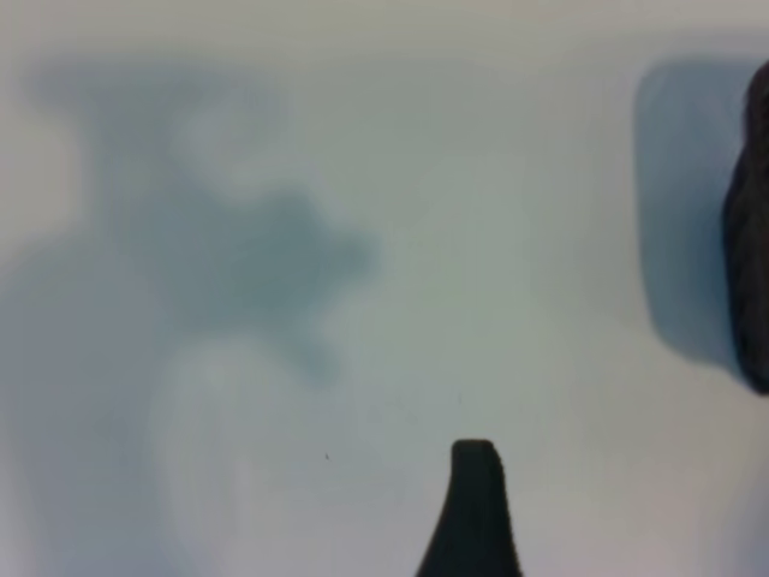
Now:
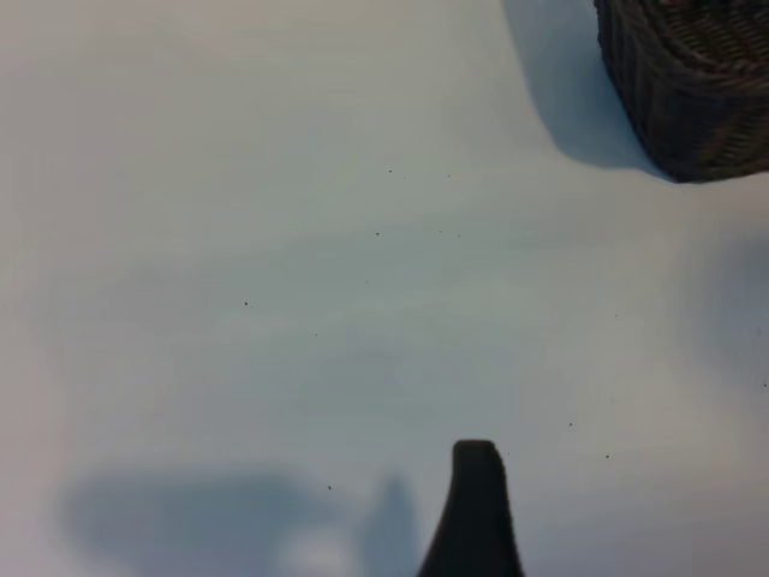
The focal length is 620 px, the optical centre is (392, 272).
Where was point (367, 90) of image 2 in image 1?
[462, 197]
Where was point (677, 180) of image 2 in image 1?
[758, 392]
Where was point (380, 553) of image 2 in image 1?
out of view
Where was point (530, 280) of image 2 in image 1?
[586, 497]
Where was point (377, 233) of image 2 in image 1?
[445, 408]
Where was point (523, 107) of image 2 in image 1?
[627, 257]
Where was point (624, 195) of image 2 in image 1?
[703, 404]
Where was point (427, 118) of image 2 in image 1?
[521, 252]
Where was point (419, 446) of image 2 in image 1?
out of view
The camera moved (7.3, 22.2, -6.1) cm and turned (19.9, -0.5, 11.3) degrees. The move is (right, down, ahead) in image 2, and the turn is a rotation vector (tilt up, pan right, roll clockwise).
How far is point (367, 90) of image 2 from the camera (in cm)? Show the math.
Same point in image 1: (462, 197)
Lens distortion: small
Corrected for the turn = (462, 197) rotated by (-19.9, 0.5, -11.3) degrees = (474, 401)
Shift in y = 401 - 90 = 311 px
Pixels from centre = 401 - 272 = 129 px
Depth = (focal length × move down - pixels from centre × move ahead) / shift = (620 × 22.2 - 129 × (-6.1)) / 311 = (13764 - (-786.9)) / 311 = 14550.9 / 311 = 46.8 cm
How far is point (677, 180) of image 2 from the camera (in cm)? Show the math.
Same point in image 1: (758, 392)
Lens distortion: small
Corrected for the turn = (758, 392) rotated by (-19.9, 0.5, -11.3) degrees = (851, 552)
Shift in y = 552 - 180 = 372 px
Pixels from centre = 552 - 272 = 280 px
Depth = (focal length × move down - pixels from centre × move ahead) / shift = (620 × 22.2 - 280 × (-6.1)) / 372 = (13764 - (-1708)) / 372 = 15472 / 372 = 41.6 cm
